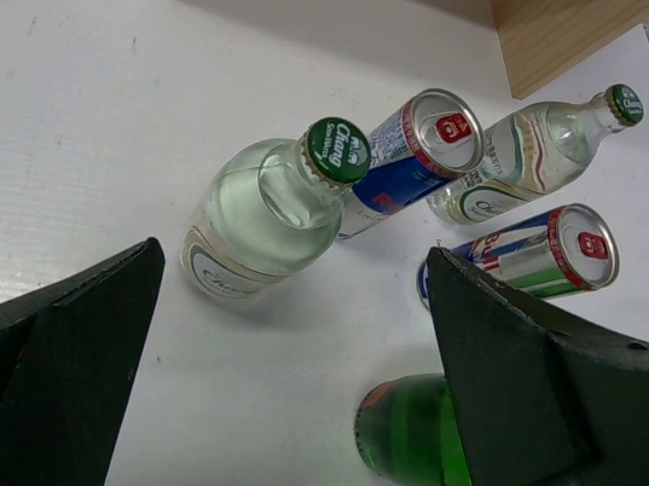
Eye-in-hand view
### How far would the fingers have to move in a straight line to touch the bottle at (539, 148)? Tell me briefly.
That's about 23.9 cm.

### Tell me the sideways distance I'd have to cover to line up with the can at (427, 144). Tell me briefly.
Maybe 6.6 cm right.

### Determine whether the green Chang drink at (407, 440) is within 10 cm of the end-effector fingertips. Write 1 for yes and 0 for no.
0

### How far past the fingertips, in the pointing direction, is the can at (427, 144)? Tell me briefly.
Looks like 10.0 cm.

